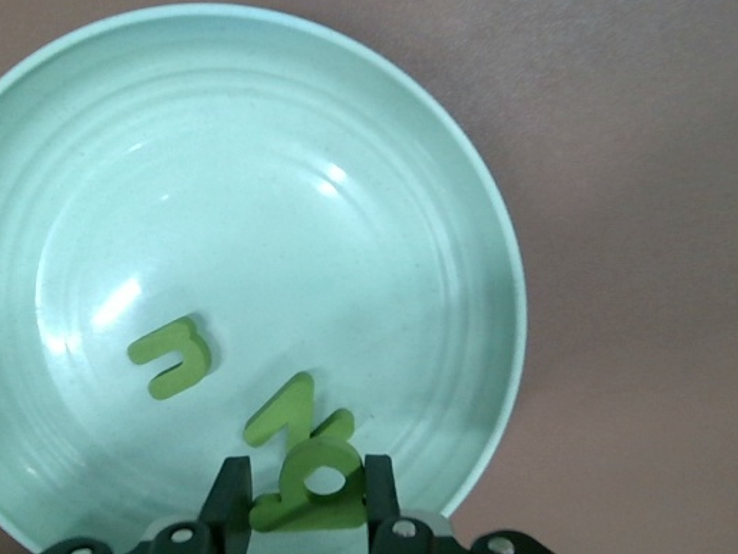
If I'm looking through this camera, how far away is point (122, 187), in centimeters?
18.7
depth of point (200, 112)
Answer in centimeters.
18.3
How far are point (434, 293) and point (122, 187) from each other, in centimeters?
11.4
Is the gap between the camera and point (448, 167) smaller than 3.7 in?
no
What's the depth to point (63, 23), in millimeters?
184
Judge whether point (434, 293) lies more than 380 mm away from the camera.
no
